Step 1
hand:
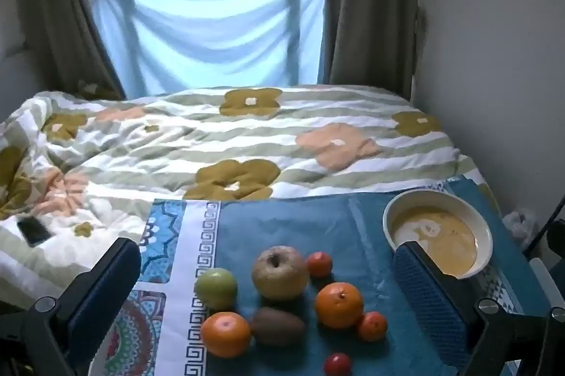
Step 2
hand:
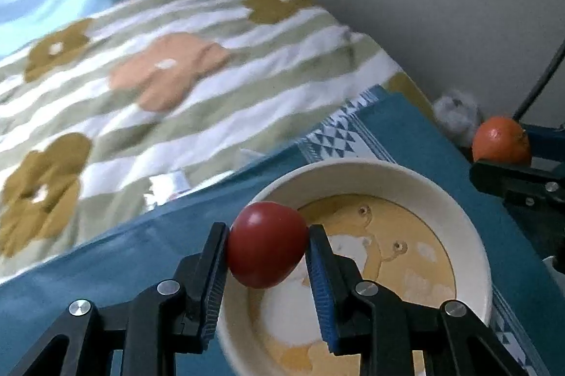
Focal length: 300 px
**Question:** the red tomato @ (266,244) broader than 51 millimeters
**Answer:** no

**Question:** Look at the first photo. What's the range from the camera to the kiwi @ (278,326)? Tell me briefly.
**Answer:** 304 millimeters or so.

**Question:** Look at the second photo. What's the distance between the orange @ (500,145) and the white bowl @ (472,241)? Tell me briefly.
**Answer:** Approximately 110 millimeters.

